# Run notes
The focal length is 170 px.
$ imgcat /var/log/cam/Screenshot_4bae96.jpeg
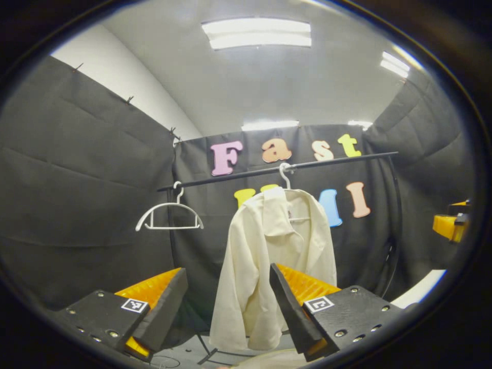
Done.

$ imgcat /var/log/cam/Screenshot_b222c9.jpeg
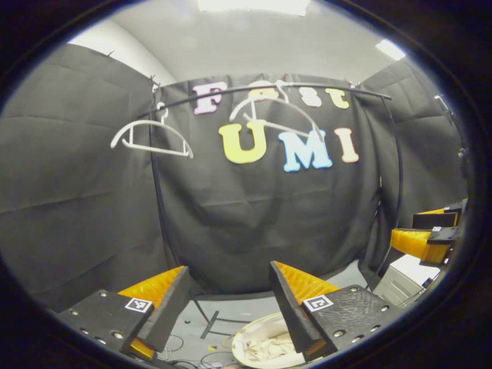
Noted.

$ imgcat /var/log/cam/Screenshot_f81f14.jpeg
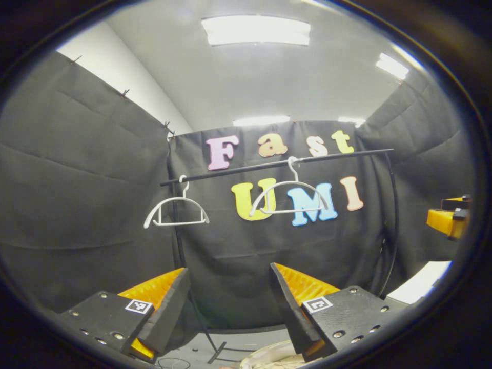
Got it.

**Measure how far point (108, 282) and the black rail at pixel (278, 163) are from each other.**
~39.5 in

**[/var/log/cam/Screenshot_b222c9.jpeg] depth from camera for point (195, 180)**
It's about 40.5 in away.

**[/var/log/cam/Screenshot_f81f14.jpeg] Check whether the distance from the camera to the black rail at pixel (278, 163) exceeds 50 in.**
No

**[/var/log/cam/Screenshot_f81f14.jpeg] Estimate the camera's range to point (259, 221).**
The depth is 43.0 in.

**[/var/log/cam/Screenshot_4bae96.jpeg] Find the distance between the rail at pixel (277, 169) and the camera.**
21.4 in from the camera.

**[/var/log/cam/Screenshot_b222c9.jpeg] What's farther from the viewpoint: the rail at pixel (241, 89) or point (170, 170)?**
That's point (170, 170).

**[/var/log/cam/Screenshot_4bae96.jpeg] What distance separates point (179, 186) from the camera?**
Roughly 24.1 in from the viewpoint.

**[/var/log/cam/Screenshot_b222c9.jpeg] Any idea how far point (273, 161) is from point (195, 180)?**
I'd say 20.5 in.

